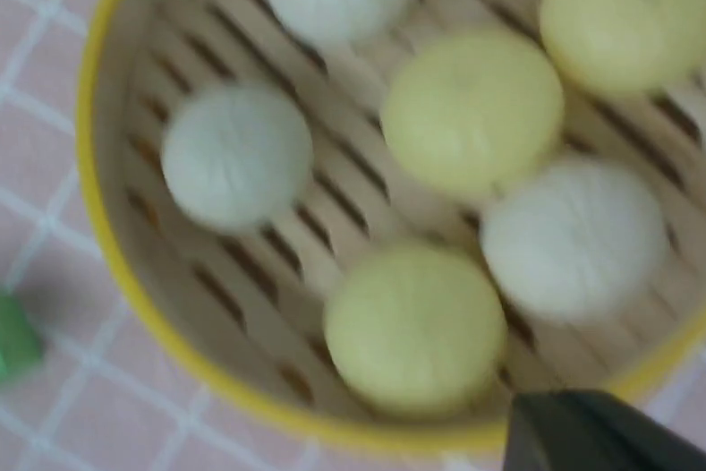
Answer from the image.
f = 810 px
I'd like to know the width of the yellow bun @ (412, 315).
5.5 centimetres or so.
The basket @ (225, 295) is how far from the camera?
About 29.5 centimetres.
